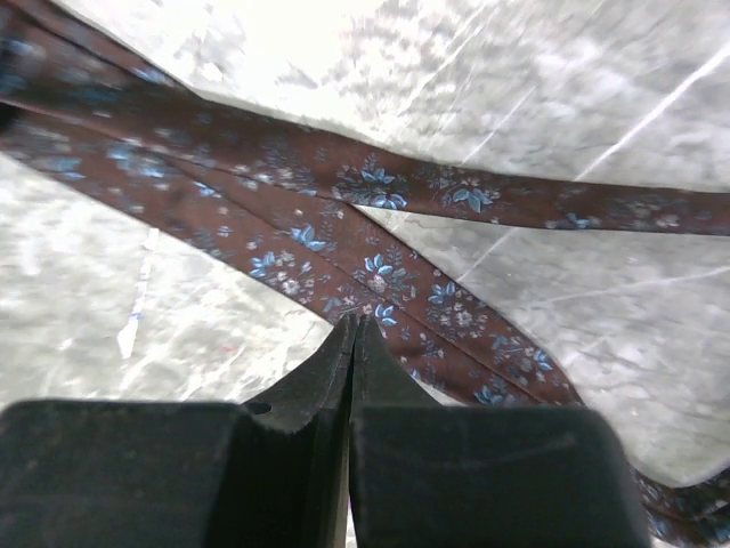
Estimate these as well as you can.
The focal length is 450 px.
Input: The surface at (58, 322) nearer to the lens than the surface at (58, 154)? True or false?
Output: false
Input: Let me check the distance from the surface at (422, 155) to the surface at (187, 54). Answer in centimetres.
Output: around 10.4 cm
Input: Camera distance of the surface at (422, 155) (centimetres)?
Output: around 19.2 cm
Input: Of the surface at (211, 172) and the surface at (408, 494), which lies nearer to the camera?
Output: the surface at (408, 494)
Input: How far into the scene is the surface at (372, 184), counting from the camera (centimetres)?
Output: around 19.5 cm
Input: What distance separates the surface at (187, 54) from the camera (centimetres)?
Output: around 18.0 cm
